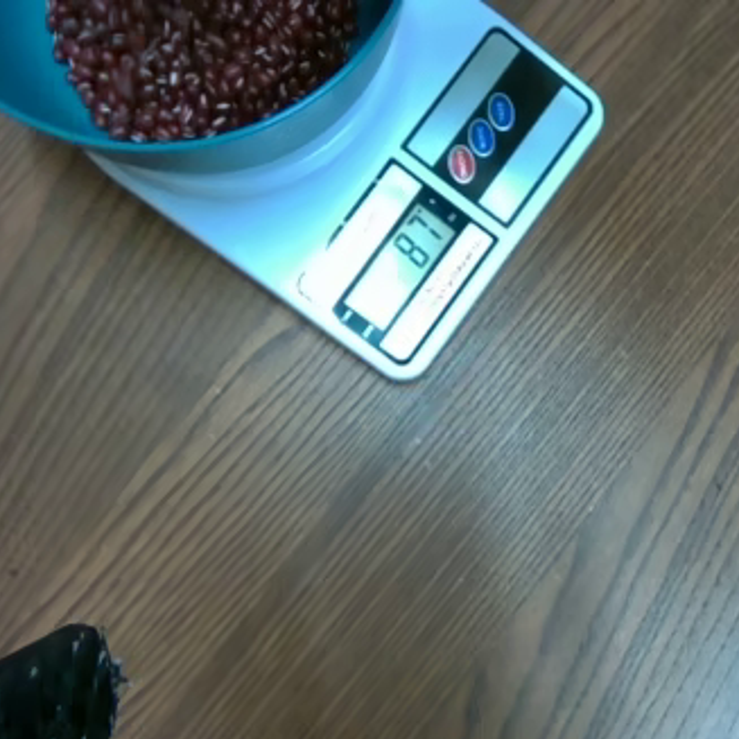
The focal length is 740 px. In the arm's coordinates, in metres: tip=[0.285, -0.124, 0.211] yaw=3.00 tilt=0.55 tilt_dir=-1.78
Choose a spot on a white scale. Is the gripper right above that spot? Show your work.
White scale: at (371, 227)
Spot straight below the gripper: (450, 536)
Error right in the image ≈ -0.033 m
Error up in the image ≈ 0.127 m
Image right, in the arm's axes = (cos(yaw), sin(yaw)) = (cos(3.00), sin(3.00)) = (-0.990, 0.141)
Image up, in the arm's axes = (-sin(yaw), cos(yaw)) = (-0.141, -0.990)
Move = error right × image right + error up × image up = -0.033 × (-0.990, 0.141) + 0.127 × (-0.141, -0.990) = (0.015, -0.130) m
New position = tip + move = (0.285, -0.124) + (0.015, -0.130) = (0.300, -0.254) m
Distance to move = √(0.015² + (-0.130)²) = 0.131 m
Lined up (within 0.02 m)? 0.131 ≥ 0.02, so no
